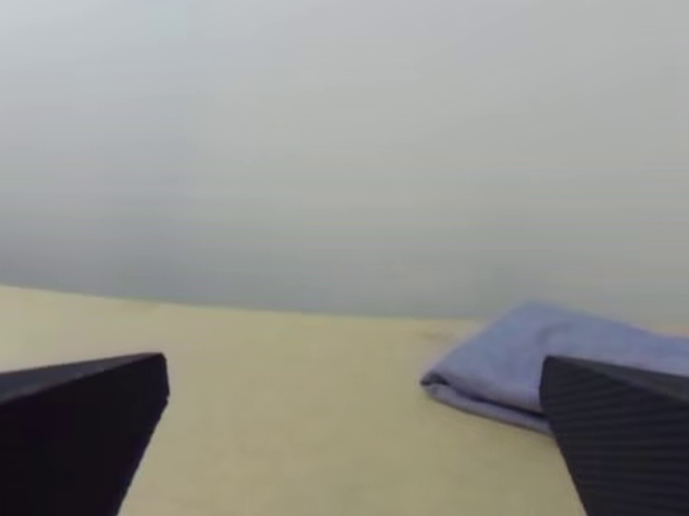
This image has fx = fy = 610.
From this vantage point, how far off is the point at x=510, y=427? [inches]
14.9 inches
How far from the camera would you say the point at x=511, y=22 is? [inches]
23.6 inches
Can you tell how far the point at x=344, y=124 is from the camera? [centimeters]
66.6 centimeters
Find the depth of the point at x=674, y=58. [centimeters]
56.9 centimeters
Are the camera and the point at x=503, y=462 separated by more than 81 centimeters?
no
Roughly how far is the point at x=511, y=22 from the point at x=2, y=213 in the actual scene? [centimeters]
74.8 centimeters
